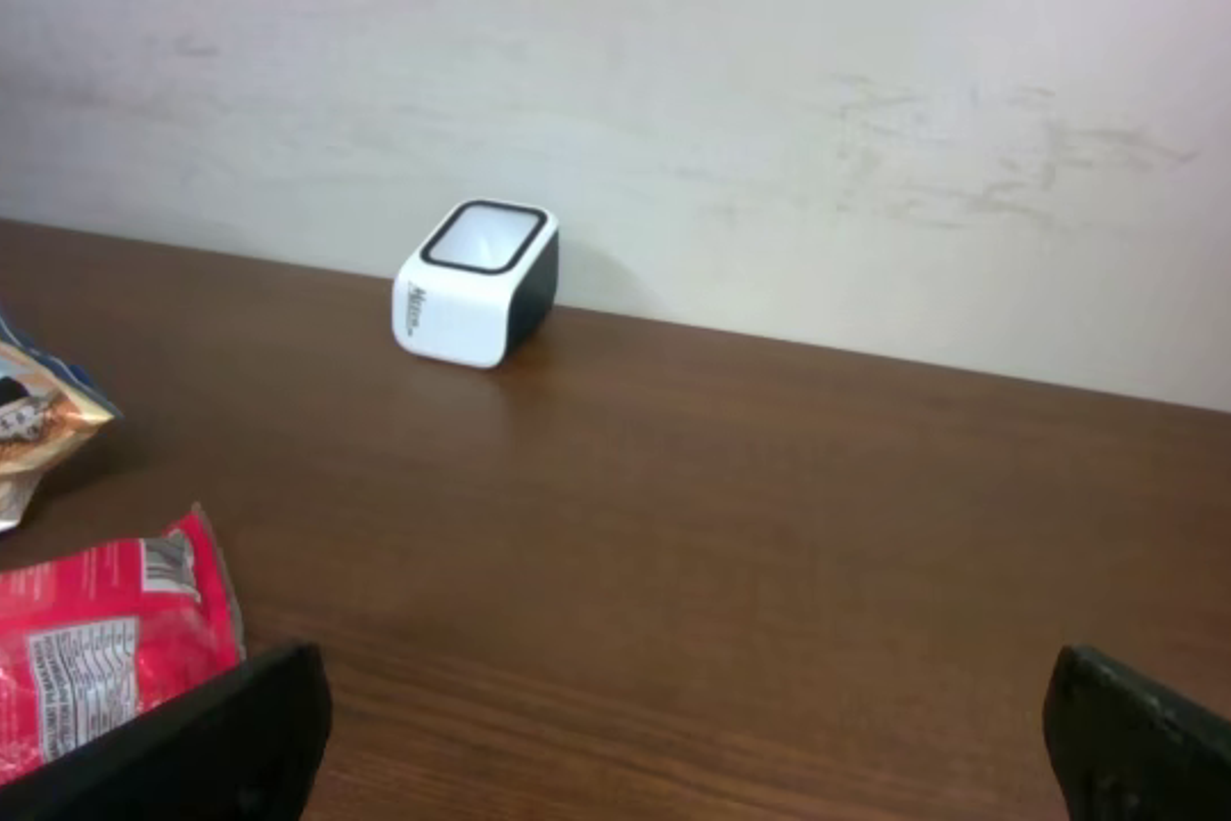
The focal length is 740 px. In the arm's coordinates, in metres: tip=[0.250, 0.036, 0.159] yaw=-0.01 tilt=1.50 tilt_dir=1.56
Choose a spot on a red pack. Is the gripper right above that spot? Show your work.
Red pack: at (101, 630)
Spot straight below the gripper: below the picture
Error right in the picture ≈ -0.187 m
Error up in the picture ≈ 0.112 m
Picture right, in the arm's axes = (cos(yaw), sin(yaw)) = (cos(-0.01), sin(-0.01)) = (1.000, -0.010)
Picture up, in the arm's axes = (-sin(yaw), cos(yaw)) = (0.010, 1.000)
Move = error right · picture right + error up · picture up = -0.187 · (1.000, -0.010) + 0.112 · (0.010, 1.000) = (-0.186, 0.114) m
Target = tip + move = (0.250, 0.036) + (-0.186, 0.114) = (0.064, 0.150) m
Length of the move = √((-0.186)² + 0.114²) = 0.218 m
Lined up (within 0.02 m)? 0.218 ≥ 0.02, so no
